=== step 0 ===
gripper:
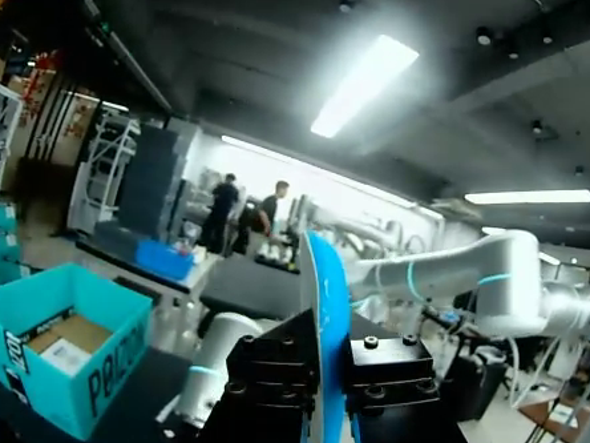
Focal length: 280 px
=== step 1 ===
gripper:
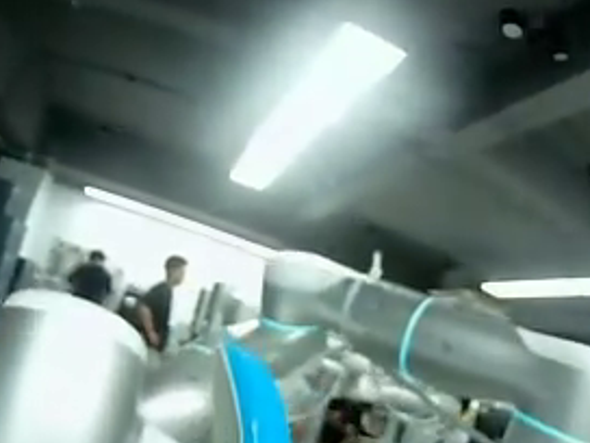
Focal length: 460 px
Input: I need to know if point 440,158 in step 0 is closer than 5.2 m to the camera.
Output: yes
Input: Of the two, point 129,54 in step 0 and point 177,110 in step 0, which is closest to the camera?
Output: point 129,54 in step 0
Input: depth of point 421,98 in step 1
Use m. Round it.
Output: around 2.8 m
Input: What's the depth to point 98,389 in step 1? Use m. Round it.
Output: around 0.2 m
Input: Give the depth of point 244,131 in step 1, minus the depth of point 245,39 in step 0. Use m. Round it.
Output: 1.1 m
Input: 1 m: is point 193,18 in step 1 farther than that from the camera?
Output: yes
